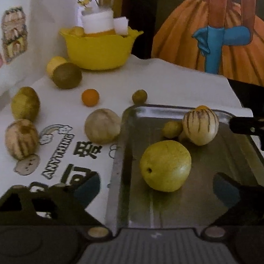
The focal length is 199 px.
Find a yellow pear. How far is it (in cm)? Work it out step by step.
Location: (164, 165)
Edge pixels: (156, 190), (173, 140)
Size in the image = √((173 − 156)² + (190 − 140)²) = 53 px
True size ≈ 5.3 cm
Distance = focal length × true size ÷ size in the image = 199 × 5.3 ÷ 53 = 19.9 cm
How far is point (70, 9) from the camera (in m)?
0.46
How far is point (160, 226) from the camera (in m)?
0.18
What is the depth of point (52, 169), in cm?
21.2
